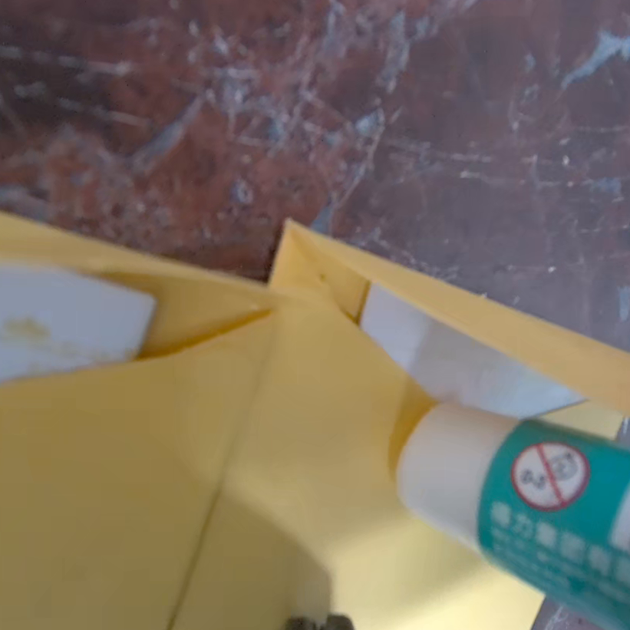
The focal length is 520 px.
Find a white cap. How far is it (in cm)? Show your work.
Position in the image: (456, 438)
Edge pixels: (432, 524), (469, 407)
Apparent size = sqrt((469 - 432)^2 + (524 - 407)^2) = 123 px
Physical size: about 1.9 cm
Distance = focal length * physical size / apparent size = 520 * 1.9 / 123 = 8.0 cm
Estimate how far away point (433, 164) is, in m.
0.08
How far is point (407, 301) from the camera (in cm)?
8.5
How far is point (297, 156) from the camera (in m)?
0.07
